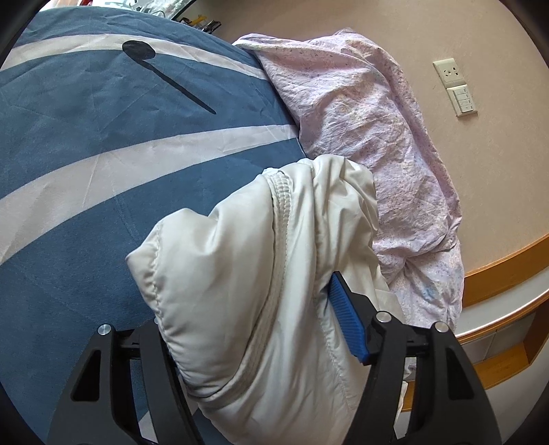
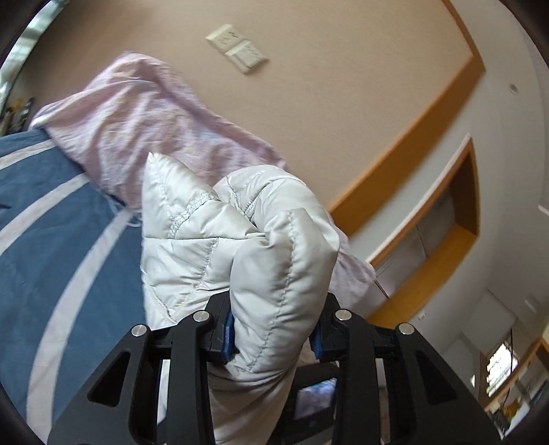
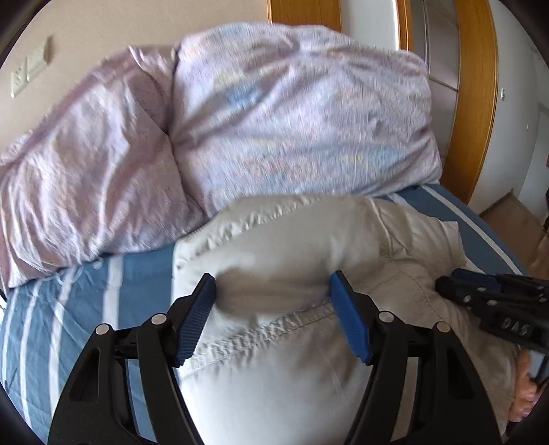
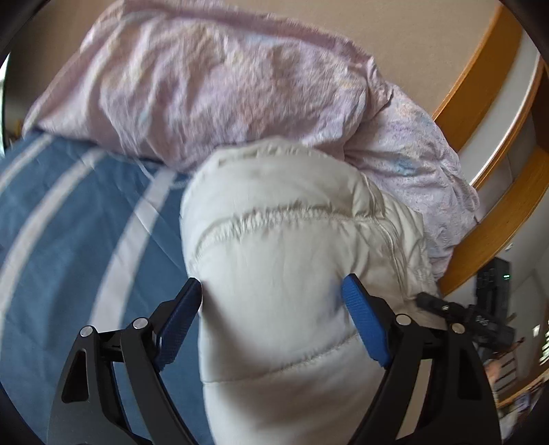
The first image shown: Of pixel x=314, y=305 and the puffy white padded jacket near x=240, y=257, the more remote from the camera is pixel x=314, y=305.
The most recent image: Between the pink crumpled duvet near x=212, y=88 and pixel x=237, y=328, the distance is twenty-seven centimetres.
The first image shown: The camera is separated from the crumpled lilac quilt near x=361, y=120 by thirty-four centimetres.
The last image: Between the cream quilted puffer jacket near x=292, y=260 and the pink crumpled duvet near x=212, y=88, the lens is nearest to the cream quilted puffer jacket.
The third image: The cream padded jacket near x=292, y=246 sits thirteen centimetres from the camera.
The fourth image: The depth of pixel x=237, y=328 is eleven centimetres.
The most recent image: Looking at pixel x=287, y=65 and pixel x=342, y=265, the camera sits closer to pixel x=342, y=265.
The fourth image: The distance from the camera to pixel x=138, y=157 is twenty-six centimetres.
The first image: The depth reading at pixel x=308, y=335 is ten centimetres.
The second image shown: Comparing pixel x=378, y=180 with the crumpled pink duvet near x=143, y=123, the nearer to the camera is the crumpled pink duvet near x=143, y=123.
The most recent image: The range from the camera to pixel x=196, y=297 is ten centimetres.
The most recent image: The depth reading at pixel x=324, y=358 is ten centimetres.
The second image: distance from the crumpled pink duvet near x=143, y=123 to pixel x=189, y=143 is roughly twelve centimetres
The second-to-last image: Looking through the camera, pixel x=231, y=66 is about twenty-three centimetres away.
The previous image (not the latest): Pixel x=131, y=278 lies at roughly twenty-five centimetres from the camera.
